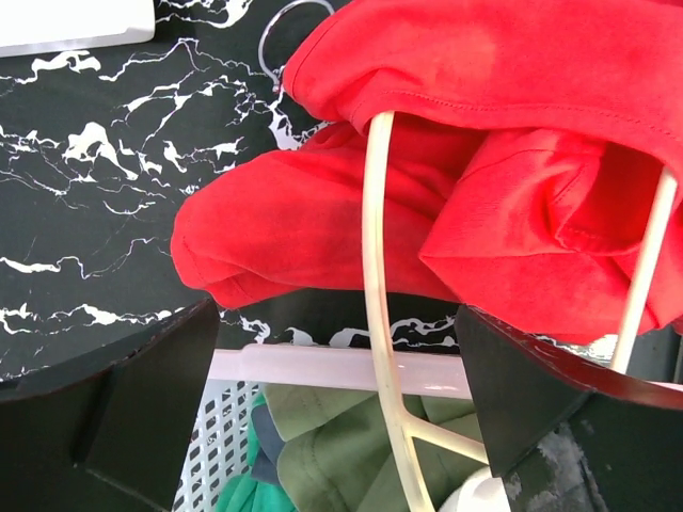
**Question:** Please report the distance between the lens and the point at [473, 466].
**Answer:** Looks like 16.7 centimeters.

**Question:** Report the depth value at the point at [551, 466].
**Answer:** Looks like 8.2 centimeters.

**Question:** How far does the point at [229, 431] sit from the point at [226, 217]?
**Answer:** Looks like 13.0 centimeters.

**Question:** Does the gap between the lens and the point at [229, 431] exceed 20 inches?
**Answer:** no

